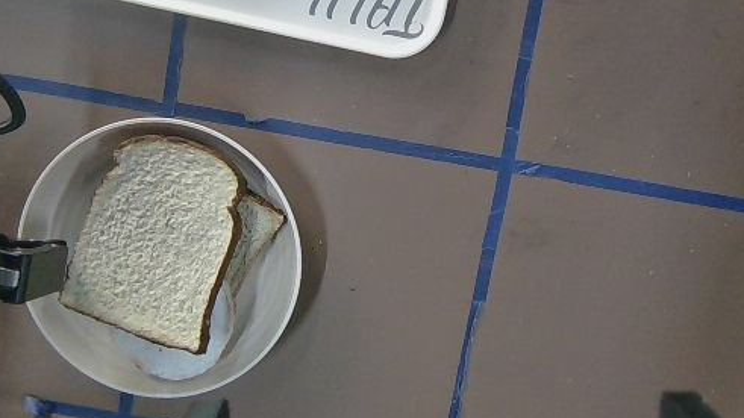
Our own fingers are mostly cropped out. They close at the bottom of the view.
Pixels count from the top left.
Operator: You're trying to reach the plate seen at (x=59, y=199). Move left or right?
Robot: left
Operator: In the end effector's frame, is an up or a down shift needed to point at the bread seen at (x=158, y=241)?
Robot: down
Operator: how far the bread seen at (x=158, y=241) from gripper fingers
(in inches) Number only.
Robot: 14.3
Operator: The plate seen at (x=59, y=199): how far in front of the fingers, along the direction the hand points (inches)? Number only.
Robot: 13.4
